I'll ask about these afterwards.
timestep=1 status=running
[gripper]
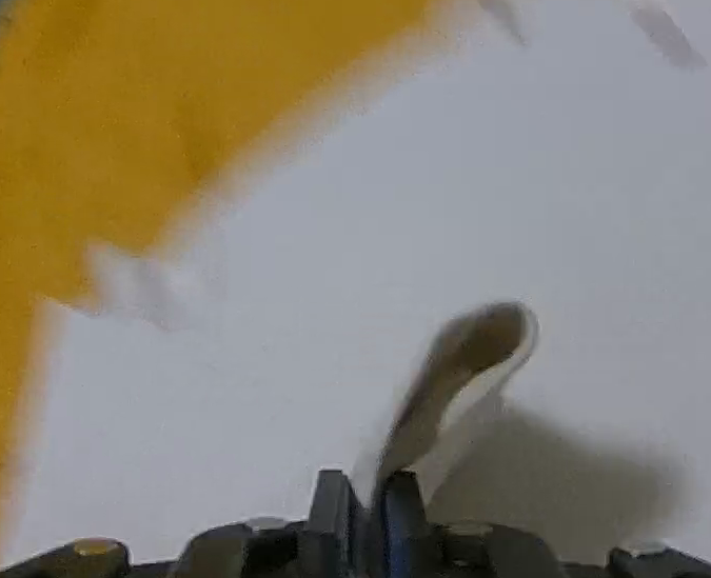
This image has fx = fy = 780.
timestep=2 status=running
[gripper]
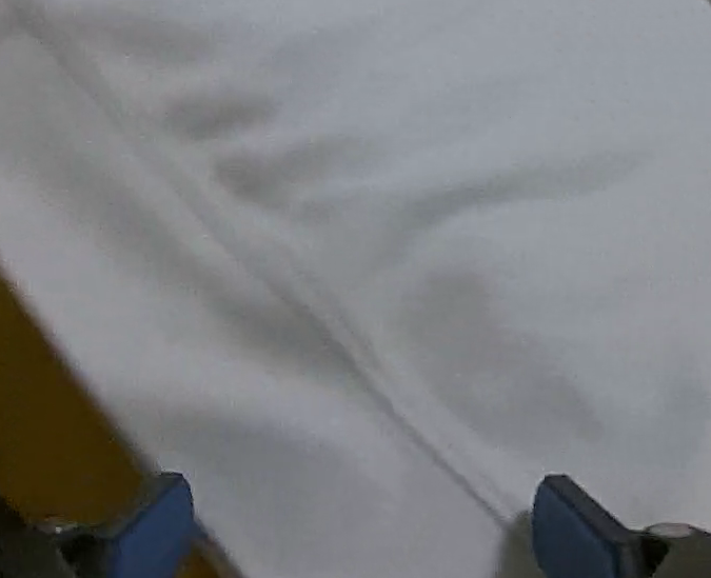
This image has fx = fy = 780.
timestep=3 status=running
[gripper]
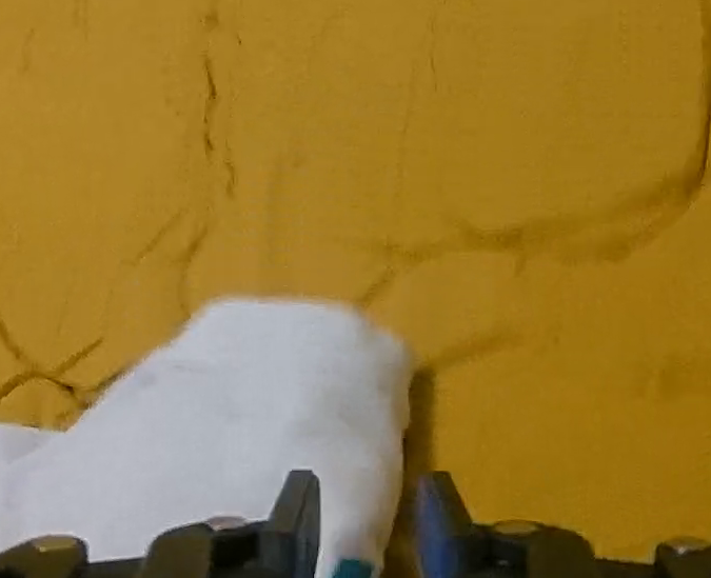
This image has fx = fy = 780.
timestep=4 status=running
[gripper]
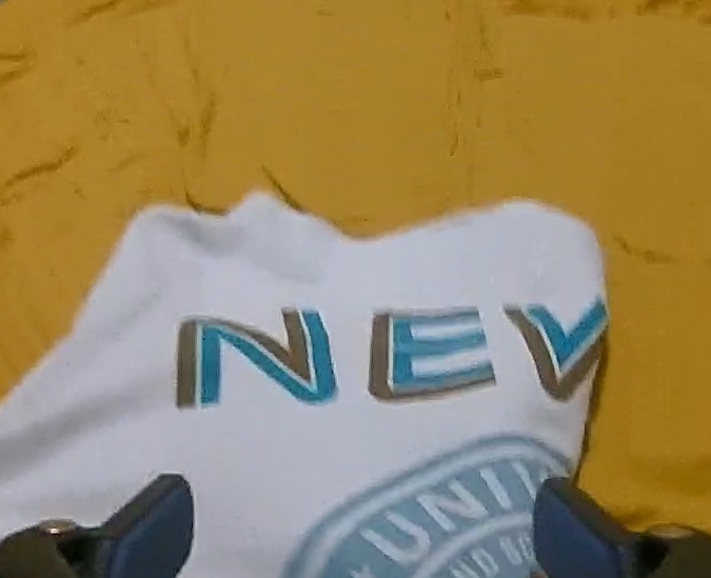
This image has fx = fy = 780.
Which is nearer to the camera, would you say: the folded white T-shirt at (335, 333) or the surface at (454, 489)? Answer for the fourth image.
The surface at (454, 489)
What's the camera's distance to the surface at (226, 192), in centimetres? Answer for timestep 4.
58.5 cm
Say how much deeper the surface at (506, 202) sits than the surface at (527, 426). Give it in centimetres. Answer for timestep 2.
2.7 cm
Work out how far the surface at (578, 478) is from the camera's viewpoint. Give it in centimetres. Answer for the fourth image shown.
30.8 cm
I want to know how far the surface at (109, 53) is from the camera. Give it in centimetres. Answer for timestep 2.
19.8 cm
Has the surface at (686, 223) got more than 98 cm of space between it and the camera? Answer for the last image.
No
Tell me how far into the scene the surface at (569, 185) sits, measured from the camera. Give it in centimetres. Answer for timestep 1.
27.3 cm
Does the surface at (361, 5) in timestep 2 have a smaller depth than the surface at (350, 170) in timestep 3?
Yes
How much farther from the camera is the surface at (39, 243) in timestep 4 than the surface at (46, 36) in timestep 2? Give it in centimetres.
31.4 cm
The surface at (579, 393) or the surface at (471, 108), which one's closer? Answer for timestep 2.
The surface at (579, 393)
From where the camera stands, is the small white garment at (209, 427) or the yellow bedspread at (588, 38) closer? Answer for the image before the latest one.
The small white garment
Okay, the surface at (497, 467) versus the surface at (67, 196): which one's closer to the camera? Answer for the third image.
The surface at (497, 467)
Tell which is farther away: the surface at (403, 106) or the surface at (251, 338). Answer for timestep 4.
The surface at (403, 106)
